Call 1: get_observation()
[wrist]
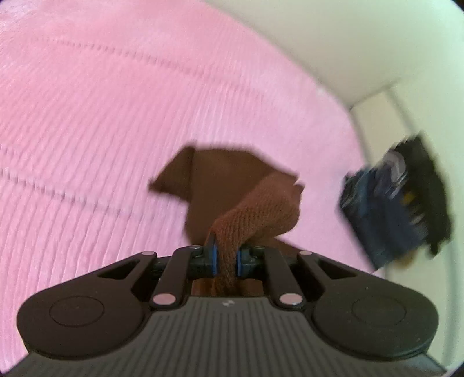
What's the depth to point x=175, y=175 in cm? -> It's about 33.7 cm away.
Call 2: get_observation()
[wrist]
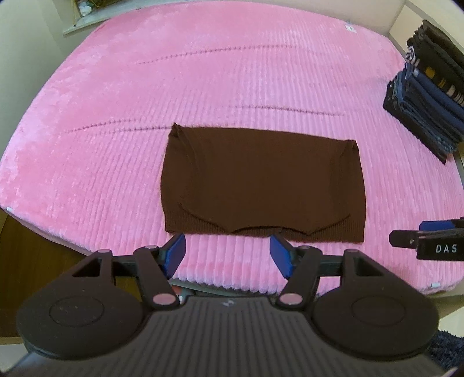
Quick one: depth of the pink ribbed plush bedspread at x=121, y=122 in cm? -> Roughly 54.3 cm from the viewpoint.
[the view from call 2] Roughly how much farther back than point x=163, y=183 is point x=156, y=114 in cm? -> Depth difference is 10.4 cm.
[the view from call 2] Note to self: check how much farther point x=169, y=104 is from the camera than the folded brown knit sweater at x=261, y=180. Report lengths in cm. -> 11.5 cm.
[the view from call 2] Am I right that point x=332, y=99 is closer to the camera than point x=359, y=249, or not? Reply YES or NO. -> NO
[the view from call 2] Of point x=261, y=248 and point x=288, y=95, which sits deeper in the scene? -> Probably point x=288, y=95.
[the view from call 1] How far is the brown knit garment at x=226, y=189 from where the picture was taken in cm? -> Close to 37.9 cm.
